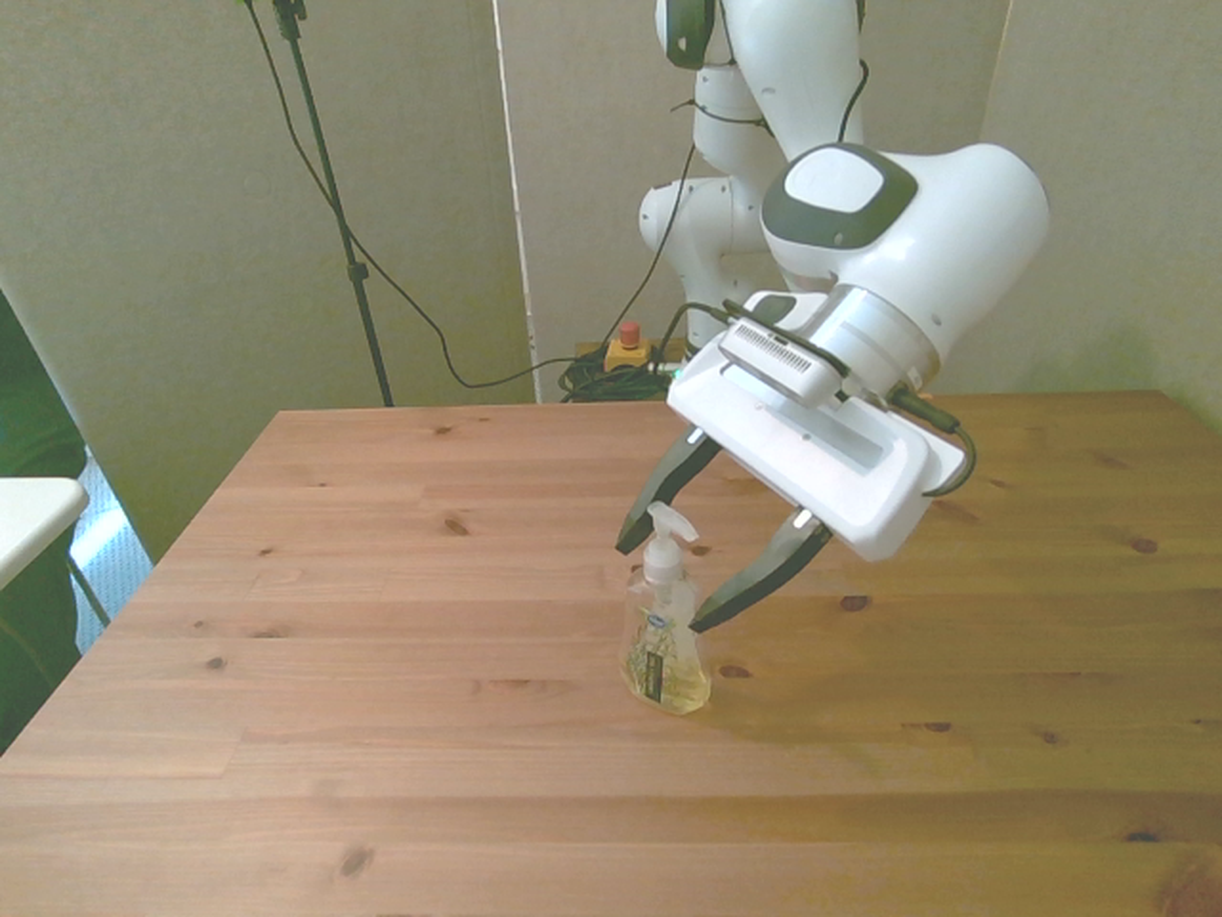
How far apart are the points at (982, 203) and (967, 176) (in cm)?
2.3
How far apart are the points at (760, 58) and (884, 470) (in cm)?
39.5
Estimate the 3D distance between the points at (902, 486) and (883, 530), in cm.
2.7
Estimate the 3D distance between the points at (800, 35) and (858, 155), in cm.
18.5
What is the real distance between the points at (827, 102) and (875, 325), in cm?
28.8
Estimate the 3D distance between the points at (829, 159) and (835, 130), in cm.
17.2
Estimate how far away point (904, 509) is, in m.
0.413
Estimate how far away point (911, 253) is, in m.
0.454
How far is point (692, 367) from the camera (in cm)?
54.0
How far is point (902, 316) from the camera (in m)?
0.450
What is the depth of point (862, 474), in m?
0.430
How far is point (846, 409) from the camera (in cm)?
45.6
